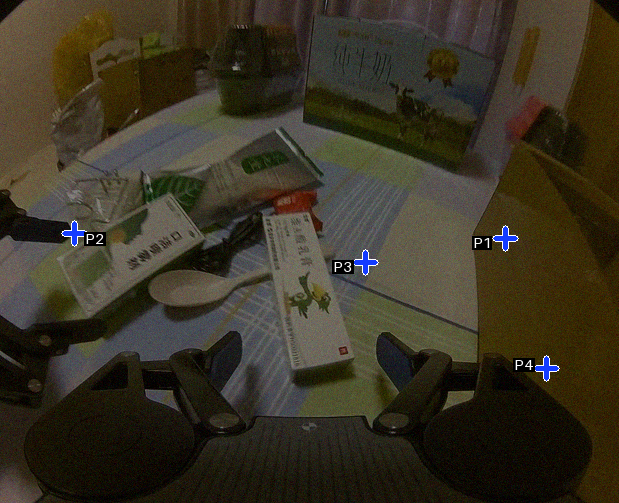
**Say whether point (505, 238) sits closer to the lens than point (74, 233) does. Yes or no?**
Yes

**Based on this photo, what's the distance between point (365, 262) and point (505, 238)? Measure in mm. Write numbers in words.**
One hundred twenty-nine millimetres

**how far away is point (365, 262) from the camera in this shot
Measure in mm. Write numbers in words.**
Two hundred fifty-four millimetres

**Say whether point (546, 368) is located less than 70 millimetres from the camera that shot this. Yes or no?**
No

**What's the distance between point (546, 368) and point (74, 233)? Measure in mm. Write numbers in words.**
Four hundred eleven millimetres

